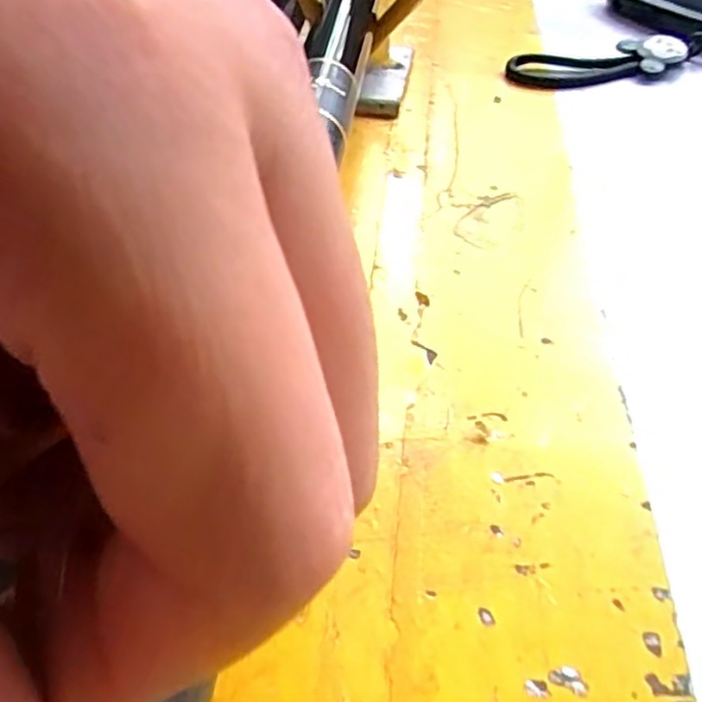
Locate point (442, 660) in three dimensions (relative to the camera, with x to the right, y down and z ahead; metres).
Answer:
(0.016, 0.053, 0.113)

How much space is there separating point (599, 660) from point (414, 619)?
3.2 cm

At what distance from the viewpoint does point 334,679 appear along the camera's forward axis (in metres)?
0.111

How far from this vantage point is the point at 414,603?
12.0 cm

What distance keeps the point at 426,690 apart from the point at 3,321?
0.095 m

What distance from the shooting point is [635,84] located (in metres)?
0.270

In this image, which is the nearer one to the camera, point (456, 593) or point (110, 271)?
point (110, 271)

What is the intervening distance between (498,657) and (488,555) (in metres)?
0.018

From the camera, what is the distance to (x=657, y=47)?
10.94 inches

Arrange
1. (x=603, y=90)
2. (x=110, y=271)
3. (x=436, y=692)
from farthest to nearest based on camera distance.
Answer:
(x=603, y=90), (x=436, y=692), (x=110, y=271)

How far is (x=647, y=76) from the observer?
27.3 cm

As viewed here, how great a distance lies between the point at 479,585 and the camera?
122mm

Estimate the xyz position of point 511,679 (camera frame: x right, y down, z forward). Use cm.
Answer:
(2.7, 5.6, 11.2)

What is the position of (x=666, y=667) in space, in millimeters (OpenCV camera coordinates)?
(54, 54, 113)

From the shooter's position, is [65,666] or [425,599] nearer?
[65,666]

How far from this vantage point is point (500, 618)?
0.389 ft

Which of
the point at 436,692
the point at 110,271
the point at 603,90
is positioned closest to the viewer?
the point at 110,271

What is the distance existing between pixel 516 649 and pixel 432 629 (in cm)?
1.5

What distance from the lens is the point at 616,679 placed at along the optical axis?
0.366ft

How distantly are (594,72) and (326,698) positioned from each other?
261 millimetres

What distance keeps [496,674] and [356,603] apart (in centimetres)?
2.6

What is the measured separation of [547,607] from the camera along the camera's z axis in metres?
0.120

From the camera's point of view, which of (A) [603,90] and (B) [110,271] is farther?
(A) [603,90]
